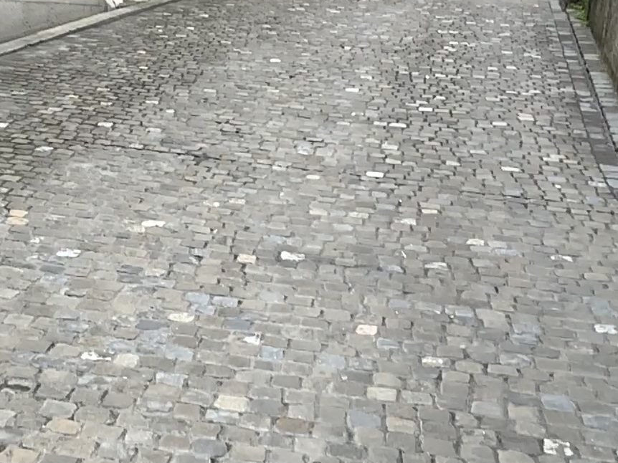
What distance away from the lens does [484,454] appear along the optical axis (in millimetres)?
3264

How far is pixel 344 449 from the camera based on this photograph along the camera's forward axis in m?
3.19

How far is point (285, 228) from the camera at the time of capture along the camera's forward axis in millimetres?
5021

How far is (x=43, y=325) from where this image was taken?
3.77 metres

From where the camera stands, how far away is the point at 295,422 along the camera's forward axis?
3311 mm

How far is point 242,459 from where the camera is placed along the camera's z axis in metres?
3.06

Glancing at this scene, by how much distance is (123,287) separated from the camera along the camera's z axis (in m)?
4.18

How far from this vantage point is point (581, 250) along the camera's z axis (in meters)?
5.18

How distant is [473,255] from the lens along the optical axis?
4933 mm

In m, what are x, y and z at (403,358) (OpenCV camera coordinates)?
(0.31, 0.42, 3.86)
